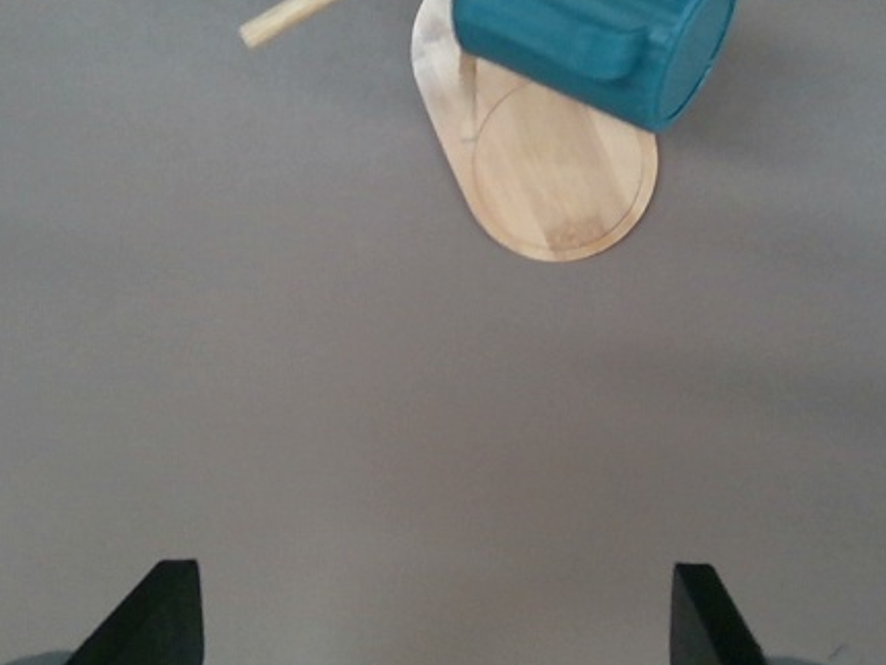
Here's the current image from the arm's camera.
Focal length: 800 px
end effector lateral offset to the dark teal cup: 1.9 inches right.
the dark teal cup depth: 11.6 inches.
